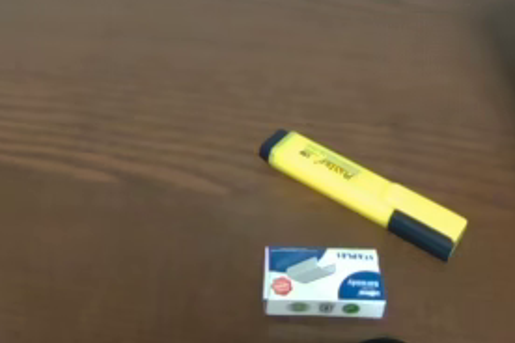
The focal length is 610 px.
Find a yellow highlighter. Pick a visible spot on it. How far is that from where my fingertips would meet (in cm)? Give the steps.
Where the fingertips would meet: pixel (252, 316), depth: about 9.5 cm
Yellow highlighter: pixel (396, 209), depth: about 30.6 cm
Ahead = object depth - fingertip depth = 30.6 - 9.5 = 21.1 cm
Right of the fingertips: about 7.0 cm
Down from the fingertips: about 2.1 cm
Distance = sqrt(ahead^2 + right^2 + down^2) = sqrt(21.1^2 + 7.0^2 + 2.1^2) = 22.3 cm
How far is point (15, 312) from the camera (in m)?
0.27
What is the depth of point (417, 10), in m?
0.50
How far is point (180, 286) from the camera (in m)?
0.28
